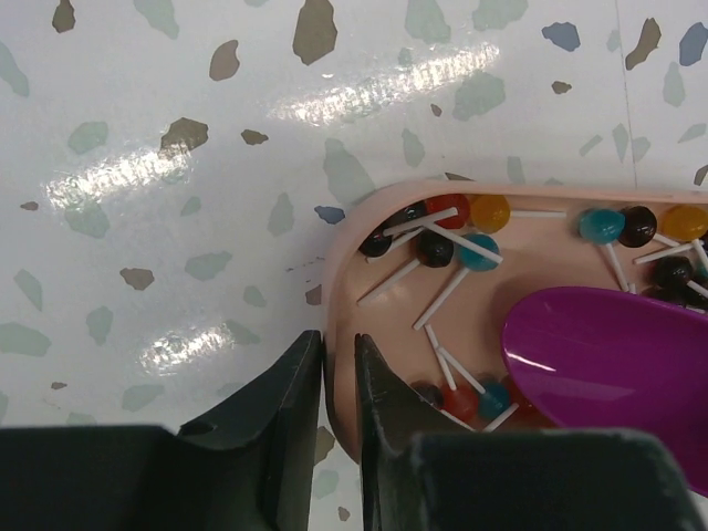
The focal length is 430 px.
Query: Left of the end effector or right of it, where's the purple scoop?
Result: With respect to the fingers, the purple scoop is located on the right.
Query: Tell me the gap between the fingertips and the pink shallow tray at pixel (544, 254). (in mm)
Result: The distance separating the pink shallow tray at pixel (544, 254) from the fingertips is 89 millimeters.
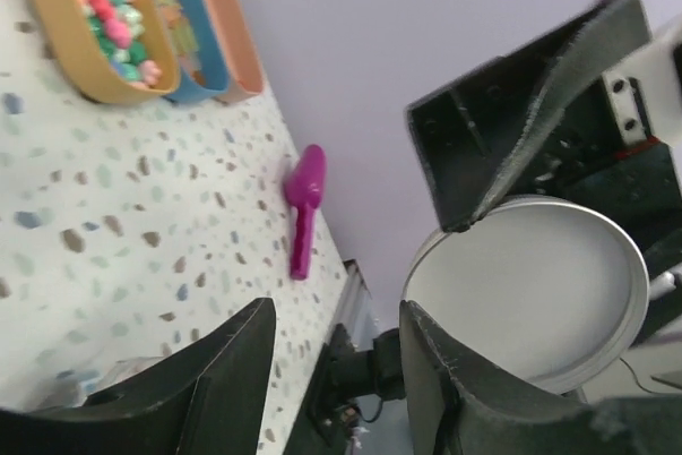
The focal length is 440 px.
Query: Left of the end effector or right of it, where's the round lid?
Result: With respect to the fingers, the round lid is located on the right.
